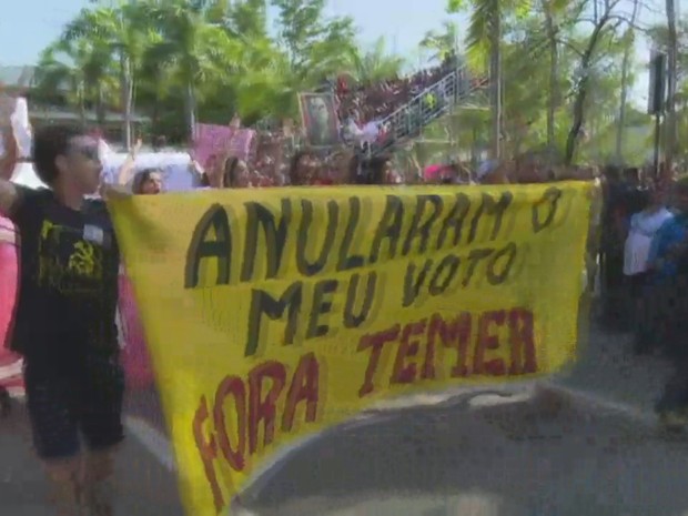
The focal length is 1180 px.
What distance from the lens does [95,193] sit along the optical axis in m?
4.19

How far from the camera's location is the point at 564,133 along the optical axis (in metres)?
37.4

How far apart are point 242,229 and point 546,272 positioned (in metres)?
1.73

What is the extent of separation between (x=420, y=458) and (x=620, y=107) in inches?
1403

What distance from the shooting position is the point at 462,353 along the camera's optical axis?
190 inches

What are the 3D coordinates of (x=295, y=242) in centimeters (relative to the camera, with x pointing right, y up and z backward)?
(-16, 5, -399)

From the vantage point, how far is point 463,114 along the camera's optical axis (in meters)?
37.8

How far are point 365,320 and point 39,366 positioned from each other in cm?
120

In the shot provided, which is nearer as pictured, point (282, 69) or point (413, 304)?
point (413, 304)

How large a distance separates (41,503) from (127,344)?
1334mm

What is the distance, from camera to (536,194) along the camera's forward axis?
4922 mm

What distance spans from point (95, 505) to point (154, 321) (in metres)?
1.03

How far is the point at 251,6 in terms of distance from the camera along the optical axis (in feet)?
126

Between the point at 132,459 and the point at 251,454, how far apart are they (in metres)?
2.03

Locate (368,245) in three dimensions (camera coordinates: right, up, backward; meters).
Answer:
(0.09, 0.04, -4.29)

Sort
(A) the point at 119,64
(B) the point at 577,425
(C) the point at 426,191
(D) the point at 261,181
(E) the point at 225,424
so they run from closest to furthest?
1. (E) the point at 225,424
2. (C) the point at 426,191
3. (B) the point at 577,425
4. (D) the point at 261,181
5. (A) the point at 119,64

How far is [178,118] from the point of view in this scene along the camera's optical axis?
44.0 m

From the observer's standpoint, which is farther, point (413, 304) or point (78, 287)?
point (413, 304)

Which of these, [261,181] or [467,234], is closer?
[467,234]

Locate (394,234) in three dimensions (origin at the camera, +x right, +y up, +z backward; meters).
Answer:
(0.19, 0.09, -4.39)

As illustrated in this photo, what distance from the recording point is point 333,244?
163 inches

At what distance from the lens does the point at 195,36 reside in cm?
3350

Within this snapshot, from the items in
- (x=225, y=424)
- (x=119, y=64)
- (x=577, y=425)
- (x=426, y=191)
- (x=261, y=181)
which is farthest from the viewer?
(x=119, y=64)
